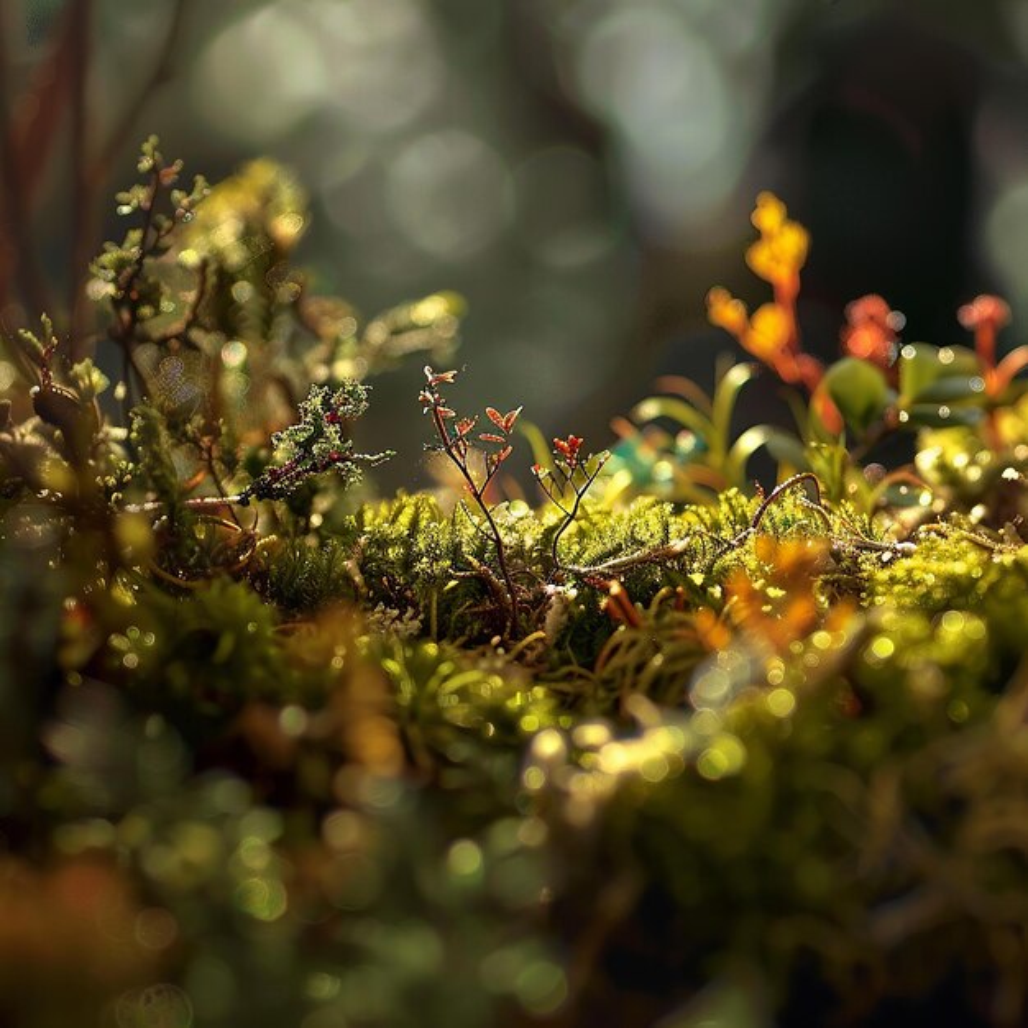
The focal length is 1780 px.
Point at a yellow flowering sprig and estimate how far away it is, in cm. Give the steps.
Location: (782, 309)
Opposite edges: (767, 192), (779, 376)
Size in pixels = √((779 − 767)² + (376 − 192)²) = 184 px
True size ≈ 3.4 cm
Distance from the camera = focal length × true size ÷ size in pixels = 1780 × 3.4 ÷ 184 = 32.9 cm
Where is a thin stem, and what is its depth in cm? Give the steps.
Location: (481, 508)
Opposite edges: (435, 404), (516, 631)
Size in pixels = √((516 − 435)² + (631 − 404)²) = 241 px
True size ≈ 3.2 cm
Distance from the camera = focal length × true size ÷ size in pixels = 1780 × 3.2 ÷ 241 = 23.6 cm
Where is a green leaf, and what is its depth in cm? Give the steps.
Location: (931, 368)
Opposite edges: (900, 378), (974, 355)
Size in pixels = √((974 − 900)² + (378 − 355)²) = 77 px
True size ≈ 1.4 cm
Distance from the camera = focal length × true size ÷ size in pixels = 1780 × 1.4 ÷ 77 = 32.4 cm
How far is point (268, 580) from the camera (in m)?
0.250
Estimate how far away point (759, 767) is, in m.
0.189
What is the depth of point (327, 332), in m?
0.286
